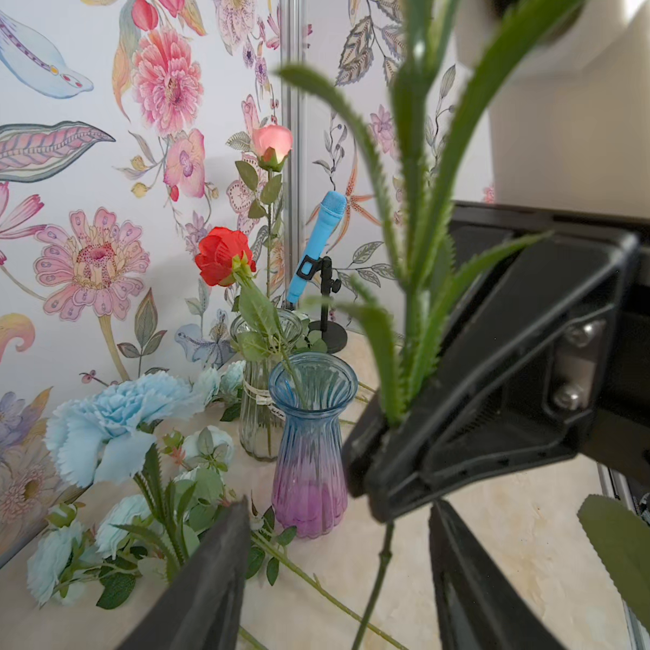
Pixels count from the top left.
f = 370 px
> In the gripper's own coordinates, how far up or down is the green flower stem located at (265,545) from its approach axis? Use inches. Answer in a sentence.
The gripper's vertical error to the green flower stem located at (265,545), expressed in its own frame, is 14.0in down.
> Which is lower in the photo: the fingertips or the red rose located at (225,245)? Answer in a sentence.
In the photo, the fingertips appear lower than the red rose located at (225,245).
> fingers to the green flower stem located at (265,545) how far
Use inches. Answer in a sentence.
The separation between the fingertips and the green flower stem located at (265,545) measures 17.0in.
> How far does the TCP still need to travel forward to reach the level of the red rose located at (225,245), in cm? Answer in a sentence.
Along the tool axis, the red rose located at (225,245) sits beyond the tool tip by 37.9cm.
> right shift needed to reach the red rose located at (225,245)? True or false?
false
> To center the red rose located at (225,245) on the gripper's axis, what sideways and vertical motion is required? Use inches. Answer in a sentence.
To line the gripper up with the red rose located at (225,245) in its own frame, it should move 5.7in left and 1.6in down.
